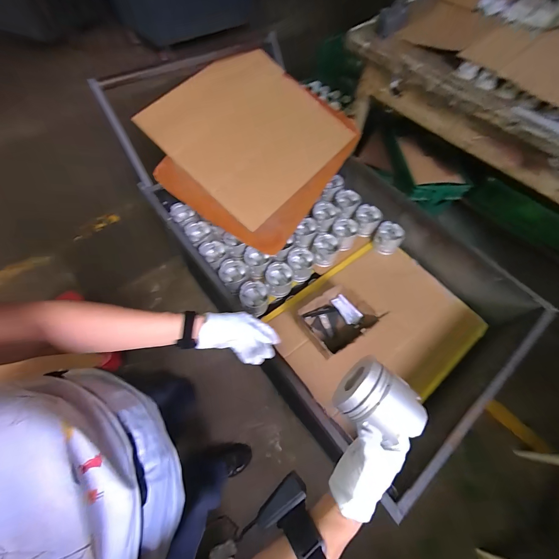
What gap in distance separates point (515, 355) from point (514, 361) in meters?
0.020

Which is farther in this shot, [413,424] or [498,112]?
[498,112]

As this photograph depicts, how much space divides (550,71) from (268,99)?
43.15 inches

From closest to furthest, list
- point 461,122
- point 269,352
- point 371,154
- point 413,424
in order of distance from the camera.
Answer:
point 413,424 < point 269,352 < point 461,122 < point 371,154

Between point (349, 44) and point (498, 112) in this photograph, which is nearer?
point (498, 112)

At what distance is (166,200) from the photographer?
37.66 inches

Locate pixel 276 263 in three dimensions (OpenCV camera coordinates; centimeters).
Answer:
(-0.8, -5.1, 89.7)

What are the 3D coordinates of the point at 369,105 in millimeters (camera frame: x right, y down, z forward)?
(479, -927, 1460)

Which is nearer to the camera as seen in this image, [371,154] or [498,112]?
[498,112]

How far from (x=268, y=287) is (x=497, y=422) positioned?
1206 millimetres

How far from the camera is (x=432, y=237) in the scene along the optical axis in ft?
3.190

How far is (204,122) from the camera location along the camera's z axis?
966mm

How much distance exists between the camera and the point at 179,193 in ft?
3.120

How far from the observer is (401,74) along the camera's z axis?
1.165 metres

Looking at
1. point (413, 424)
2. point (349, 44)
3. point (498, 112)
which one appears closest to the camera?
point (413, 424)

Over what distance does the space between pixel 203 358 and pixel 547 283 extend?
5.800 feet

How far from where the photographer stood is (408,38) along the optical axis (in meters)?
1.244

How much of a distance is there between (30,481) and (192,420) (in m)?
0.763

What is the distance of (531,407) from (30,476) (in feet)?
5.341

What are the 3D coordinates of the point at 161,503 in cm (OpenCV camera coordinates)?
(-15.4, 29.5, 36.0)

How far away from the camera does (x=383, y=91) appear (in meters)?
1.294

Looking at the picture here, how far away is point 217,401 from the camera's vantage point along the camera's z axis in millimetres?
1293

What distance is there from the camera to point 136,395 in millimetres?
432
